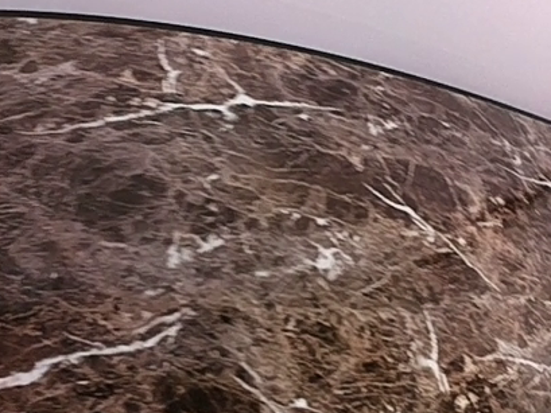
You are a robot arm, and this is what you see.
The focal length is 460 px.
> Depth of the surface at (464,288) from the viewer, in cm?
39.2 cm.
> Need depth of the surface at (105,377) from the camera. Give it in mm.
245 mm.
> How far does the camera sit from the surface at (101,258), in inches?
11.1 in.
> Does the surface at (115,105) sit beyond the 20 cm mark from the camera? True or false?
True.
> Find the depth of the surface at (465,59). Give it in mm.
564 mm.
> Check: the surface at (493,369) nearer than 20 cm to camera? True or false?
False.
